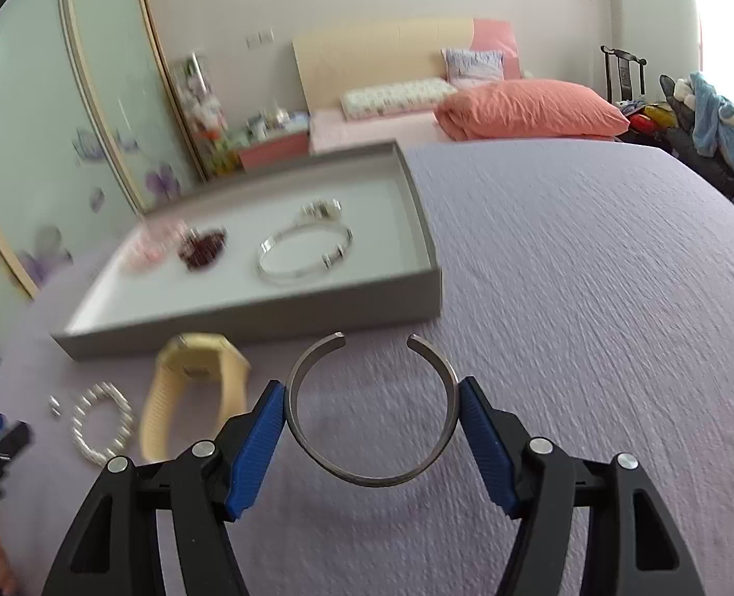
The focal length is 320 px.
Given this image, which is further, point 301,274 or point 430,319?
point 301,274

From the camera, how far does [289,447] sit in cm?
13.1

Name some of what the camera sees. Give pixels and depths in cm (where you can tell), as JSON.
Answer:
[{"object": "tray", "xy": [250, 324], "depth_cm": 16.2}, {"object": "silver cuff bangle", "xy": [374, 479]}, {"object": "purple cloth", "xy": [606, 304], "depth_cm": 15.0}, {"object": "watch", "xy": [193, 391], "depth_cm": 16.1}]

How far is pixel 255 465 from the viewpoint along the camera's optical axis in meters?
0.077

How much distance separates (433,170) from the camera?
0.299 m

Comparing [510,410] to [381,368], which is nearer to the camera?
[510,410]

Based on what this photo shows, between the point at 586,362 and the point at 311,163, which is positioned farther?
the point at 311,163

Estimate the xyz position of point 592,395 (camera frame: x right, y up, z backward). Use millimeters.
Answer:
(106, -46, -118)

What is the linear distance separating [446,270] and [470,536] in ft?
0.489

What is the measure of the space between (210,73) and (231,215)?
6.824 feet

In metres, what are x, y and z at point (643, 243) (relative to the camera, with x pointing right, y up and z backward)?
(0.217, 0.044, -0.177)

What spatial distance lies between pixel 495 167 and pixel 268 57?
2.052 m

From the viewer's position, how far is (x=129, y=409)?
0.492 ft

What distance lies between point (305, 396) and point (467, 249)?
13.8 cm

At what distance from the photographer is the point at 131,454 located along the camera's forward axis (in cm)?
13.4

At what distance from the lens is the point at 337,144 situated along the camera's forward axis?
1308 millimetres

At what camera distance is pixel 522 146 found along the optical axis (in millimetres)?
325

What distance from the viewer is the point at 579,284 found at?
0.165m
